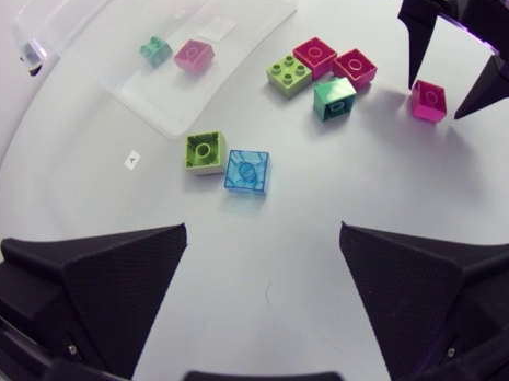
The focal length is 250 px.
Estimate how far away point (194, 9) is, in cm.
30.4
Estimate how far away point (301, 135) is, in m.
0.220
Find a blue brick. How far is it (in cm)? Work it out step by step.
Pixel: (247, 171)
Edge pixels: (244, 193), (249, 151)
Apparent size = √((249 - 244)² + (193 - 151)²) = 42 px
Real size ≈ 3.3 cm
Distance from the camera = focal length × real size / apparent size = 250 × 3.3 / 42 = 19.6 cm
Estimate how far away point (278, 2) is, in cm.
28.2
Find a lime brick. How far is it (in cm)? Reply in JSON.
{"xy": [205, 152], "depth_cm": 21.5}
